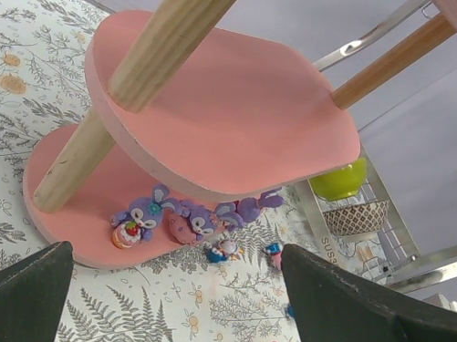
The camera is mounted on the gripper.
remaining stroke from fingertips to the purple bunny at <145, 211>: 0.145 m
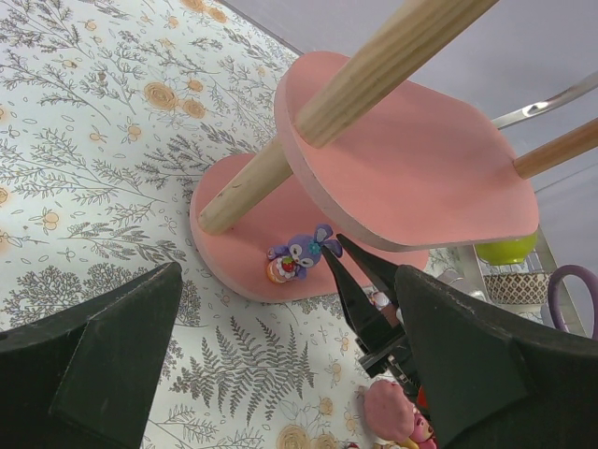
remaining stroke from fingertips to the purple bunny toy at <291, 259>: 0.131 m
